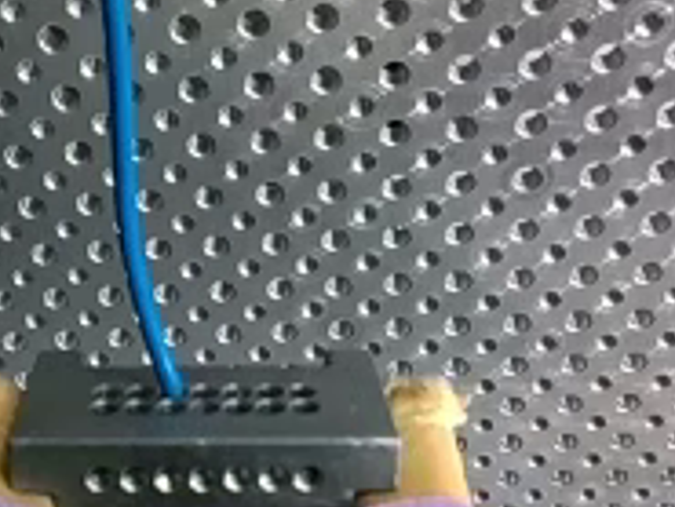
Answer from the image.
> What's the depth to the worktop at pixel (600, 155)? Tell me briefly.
The distance from the camera to the worktop at pixel (600, 155) is 344 mm.
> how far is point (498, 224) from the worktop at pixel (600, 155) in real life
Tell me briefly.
The actual distance between the worktop at pixel (600, 155) and point (498, 224) is close to 39 mm.
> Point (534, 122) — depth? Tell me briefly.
The distance from the camera to point (534, 122) is 342 mm.
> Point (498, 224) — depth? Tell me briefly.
The camera sees point (498, 224) at a depth of 363 mm.
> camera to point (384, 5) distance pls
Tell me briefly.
In camera coordinates, point (384, 5) has a depth of 320 mm.
